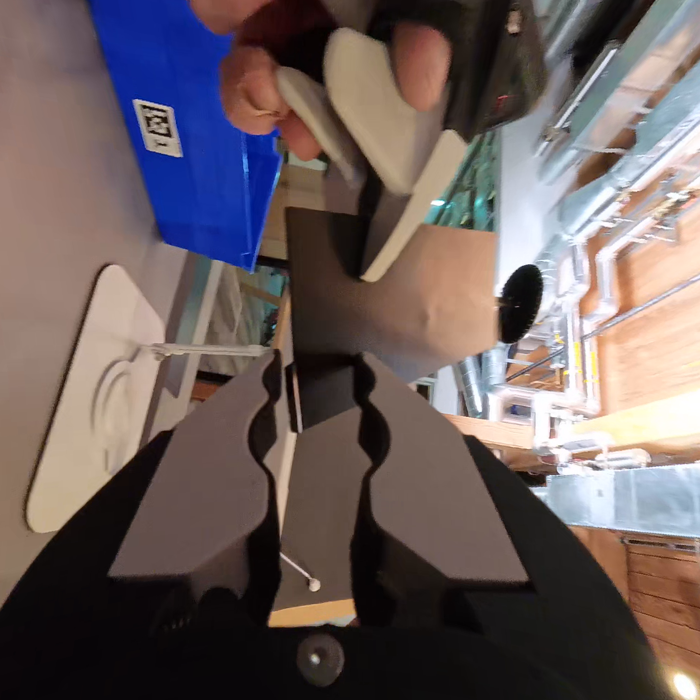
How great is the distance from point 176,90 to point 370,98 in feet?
0.816

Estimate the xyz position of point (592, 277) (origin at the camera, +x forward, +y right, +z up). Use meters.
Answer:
(3.597, 2.056, 0.578)

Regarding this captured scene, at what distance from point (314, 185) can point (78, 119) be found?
4.187 meters

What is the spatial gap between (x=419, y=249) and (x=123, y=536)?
0.146 metres

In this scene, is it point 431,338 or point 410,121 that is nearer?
point 410,121

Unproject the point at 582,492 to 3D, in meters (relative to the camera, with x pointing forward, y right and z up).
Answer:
(2.331, 1.369, -0.868)

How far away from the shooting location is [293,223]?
0.135m

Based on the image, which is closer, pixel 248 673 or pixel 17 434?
pixel 248 673

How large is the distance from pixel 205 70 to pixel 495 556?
344 millimetres

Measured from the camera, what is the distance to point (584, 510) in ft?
7.445

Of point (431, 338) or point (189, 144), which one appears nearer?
point (431, 338)

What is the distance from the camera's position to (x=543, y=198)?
3.982m

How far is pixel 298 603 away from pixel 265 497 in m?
0.324

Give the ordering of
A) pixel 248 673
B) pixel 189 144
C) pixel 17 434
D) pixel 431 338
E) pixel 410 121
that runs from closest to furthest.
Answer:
pixel 248 673
pixel 410 121
pixel 431 338
pixel 17 434
pixel 189 144

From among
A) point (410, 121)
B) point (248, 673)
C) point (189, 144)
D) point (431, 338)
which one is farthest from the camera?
point (189, 144)

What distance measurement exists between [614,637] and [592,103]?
4422mm

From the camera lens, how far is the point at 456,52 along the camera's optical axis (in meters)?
0.135

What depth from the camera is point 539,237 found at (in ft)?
12.448

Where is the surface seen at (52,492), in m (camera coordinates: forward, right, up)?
(0.268, -0.230, -0.110)

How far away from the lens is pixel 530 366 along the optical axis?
3.741 meters

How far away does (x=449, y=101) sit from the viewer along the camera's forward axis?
142 millimetres

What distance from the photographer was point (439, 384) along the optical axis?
4496 millimetres

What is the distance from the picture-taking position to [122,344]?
1.165ft
